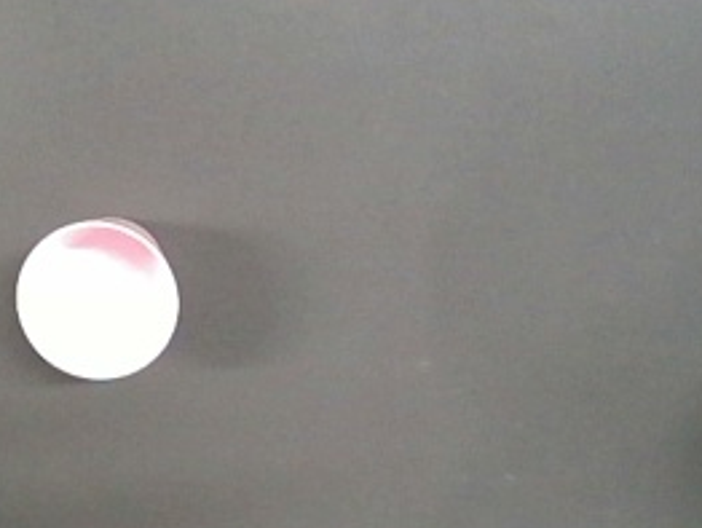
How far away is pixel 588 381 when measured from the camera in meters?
0.610

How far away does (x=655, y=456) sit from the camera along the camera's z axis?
2.044 feet

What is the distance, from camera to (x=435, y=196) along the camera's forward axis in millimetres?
579

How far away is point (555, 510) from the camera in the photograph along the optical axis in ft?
2.034

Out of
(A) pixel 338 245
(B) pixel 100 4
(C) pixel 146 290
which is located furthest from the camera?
(A) pixel 338 245

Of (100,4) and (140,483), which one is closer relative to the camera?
(100,4)

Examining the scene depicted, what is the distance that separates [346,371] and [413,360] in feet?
0.125

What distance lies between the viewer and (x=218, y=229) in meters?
0.564

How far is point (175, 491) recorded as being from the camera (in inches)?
22.97

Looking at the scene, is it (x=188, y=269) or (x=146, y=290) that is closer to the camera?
(x=146, y=290)

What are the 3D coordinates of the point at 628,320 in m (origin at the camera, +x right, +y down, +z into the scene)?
(0.153, 0.032, 0.607)

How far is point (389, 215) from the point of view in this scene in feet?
1.893

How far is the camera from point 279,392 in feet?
1.915

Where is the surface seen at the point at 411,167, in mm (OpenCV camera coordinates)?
(31, -52, 574)

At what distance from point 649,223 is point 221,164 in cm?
23.9

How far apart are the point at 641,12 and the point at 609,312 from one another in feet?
0.533

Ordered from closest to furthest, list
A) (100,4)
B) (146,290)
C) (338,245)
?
(146,290) < (100,4) < (338,245)

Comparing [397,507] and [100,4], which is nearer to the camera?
[100,4]

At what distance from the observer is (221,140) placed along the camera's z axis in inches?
21.91

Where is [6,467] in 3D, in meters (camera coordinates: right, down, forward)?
(-0.196, 0.116, 0.567)

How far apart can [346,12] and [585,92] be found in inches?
5.34

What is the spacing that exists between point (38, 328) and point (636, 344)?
335 millimetres

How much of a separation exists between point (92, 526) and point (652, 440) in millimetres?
327
